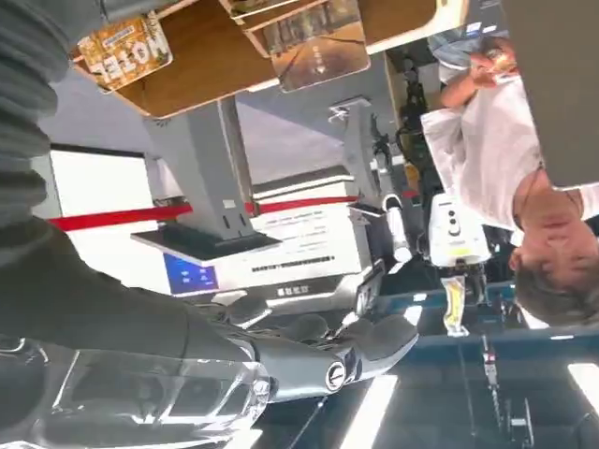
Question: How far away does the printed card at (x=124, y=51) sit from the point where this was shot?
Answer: I'd estimate 22.3 centimetres.

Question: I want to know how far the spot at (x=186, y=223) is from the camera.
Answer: Its depth is about 140.6 centimetres.

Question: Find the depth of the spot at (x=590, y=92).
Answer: 27.6 centimetres, roughly.

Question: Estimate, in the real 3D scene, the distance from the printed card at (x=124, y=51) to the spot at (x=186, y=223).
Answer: Straight line: 122.2 centimetres.

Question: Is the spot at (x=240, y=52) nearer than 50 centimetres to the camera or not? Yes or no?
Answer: Yes.

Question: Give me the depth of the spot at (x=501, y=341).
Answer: Maybe 403.0 centimetres.

